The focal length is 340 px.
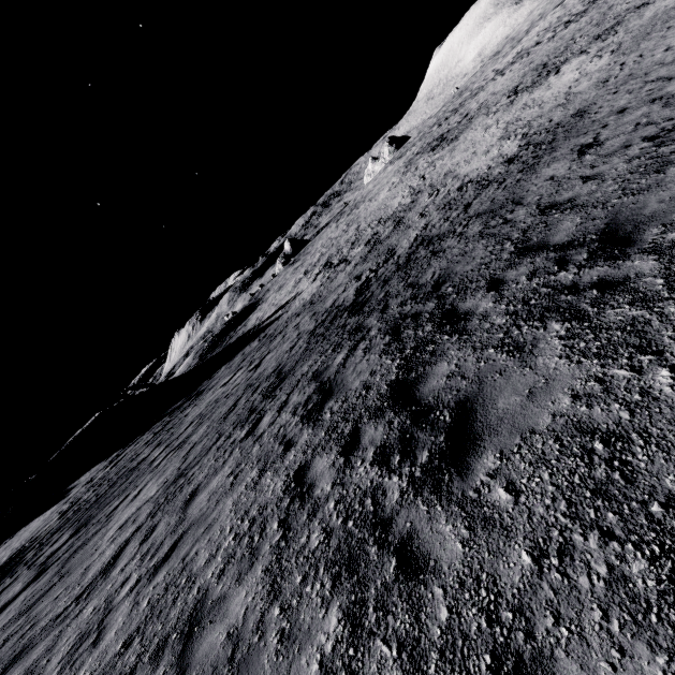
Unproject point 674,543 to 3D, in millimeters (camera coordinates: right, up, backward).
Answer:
(2006, -1227, -2053)

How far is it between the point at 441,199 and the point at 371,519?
2035cm

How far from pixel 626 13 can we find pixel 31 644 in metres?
37.4

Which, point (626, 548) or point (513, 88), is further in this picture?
point (513, 88)

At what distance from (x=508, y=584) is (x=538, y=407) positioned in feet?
5.75

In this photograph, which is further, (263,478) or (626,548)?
(263,478)

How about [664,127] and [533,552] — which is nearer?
[533,552]

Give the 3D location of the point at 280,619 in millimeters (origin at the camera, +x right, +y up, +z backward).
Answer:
(-578, -2867, -3481)

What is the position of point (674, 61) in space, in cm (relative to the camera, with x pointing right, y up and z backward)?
(1052, 862, -1079)

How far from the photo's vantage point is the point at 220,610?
13.7 ft

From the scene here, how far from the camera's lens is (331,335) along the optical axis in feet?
40.1

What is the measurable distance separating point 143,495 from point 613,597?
488 inches

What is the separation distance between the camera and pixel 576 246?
230 inches

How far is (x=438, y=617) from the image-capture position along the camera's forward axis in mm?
2553

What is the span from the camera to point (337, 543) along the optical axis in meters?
3.83

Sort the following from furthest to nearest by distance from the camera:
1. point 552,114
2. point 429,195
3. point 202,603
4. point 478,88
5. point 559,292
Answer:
point 478,88
point 429,195
point 552,114
point 559,292
point 202,603

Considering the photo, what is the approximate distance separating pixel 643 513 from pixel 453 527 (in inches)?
54.2

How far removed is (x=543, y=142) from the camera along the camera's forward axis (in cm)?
1430

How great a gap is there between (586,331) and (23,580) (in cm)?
1762

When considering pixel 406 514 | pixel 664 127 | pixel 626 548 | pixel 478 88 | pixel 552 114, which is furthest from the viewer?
pixel 478 88

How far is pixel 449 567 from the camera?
111 inches

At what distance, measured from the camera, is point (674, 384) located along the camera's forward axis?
9.30 ft

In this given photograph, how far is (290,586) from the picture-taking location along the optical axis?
3765 millimetres
